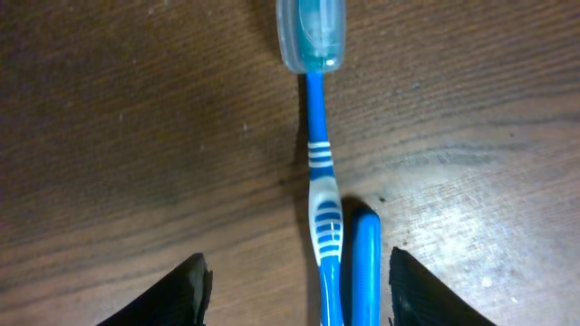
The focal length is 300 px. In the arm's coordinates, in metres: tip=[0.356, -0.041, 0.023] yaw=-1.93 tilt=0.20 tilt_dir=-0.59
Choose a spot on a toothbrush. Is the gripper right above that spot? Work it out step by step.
Toothbrush: at (325, 213)
Spot straight below the gripper: (283, 225)
Offset right in the image ≈ 0.016 m
Offset up in the image ≈ 0.011 m
Image right, in the arm's axes = (cos(yaw), sin(yaw)) = (cos(-1.93), sin(-1.93)) = (-0.352, -0.936)
Image up, in the arm's axes = (-sin(yaw), cos(yaw)) = (0.936, -0.352)
Move = offset right * image right + offset up * image up = 0.016 * (-0.352, -0.936) + 0.011 * (0.936, -0.352) = (0.005, -0.019) m
Target = tip + move = (0.356, -0.041) + (0.005, -0.019) = (0.361, -0.060) m
Length of the move = sqrt(0.005^2 + (-0.019)^2) = 0.01965 m
Lined up (within 0.02 m)? 0.01965 < 0.02, so yes
